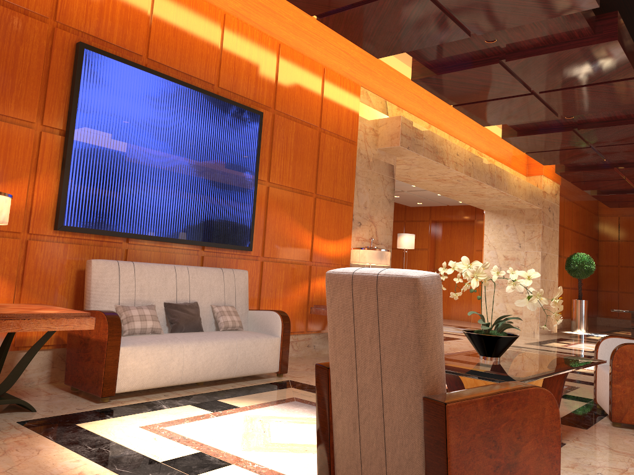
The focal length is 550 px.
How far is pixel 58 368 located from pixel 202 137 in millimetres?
2295

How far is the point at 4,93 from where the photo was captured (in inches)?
150

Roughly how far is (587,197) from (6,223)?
16.8 meters

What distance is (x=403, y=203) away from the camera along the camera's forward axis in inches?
558

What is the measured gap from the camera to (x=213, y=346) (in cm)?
428

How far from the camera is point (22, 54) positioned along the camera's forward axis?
3.91 meters

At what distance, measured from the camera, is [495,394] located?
175 cm

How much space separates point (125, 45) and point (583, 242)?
15.1 metres

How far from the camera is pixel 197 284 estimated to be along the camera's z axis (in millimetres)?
4729

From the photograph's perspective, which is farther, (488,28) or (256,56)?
(256,56)

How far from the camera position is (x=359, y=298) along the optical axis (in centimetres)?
198

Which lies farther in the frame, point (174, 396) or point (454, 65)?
point (454, 65)

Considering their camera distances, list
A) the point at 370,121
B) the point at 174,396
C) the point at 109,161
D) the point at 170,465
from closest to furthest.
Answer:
the point at 170,465 < the point at 174,396 < the point at 109,161 < the point at 370,121

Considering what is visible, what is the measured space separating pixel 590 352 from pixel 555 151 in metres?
3.33

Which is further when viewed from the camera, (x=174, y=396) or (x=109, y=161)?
(x=109, y=161)

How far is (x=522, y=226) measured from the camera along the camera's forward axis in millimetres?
12315

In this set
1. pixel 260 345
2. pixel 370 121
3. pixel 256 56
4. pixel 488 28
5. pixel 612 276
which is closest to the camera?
pixel 260 345

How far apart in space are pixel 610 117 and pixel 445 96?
2.53m

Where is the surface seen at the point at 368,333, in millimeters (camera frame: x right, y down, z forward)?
(183, 418, 1939)

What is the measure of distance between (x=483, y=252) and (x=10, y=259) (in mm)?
10855

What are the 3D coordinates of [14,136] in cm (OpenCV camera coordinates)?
(-213, -55, 386)

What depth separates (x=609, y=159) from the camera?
9515 mm

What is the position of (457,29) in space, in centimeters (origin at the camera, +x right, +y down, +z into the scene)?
(130, -173, 508)
